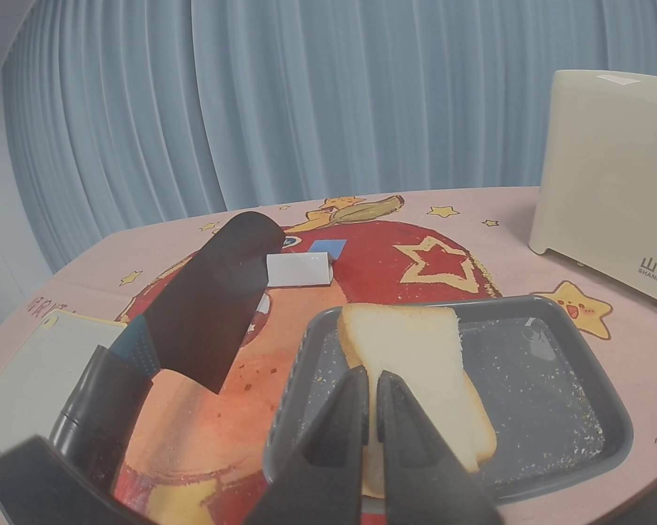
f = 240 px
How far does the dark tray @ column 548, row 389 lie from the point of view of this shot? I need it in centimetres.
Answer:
The dark tray @ column 548, row 389 has a depth from the camera of 7.9 centimetres.
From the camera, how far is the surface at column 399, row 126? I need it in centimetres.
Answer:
In camera coordinates, the surface at column 399, row 126 has a depth of 73.7 centimetres.
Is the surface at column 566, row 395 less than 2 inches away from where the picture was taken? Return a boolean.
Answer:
false
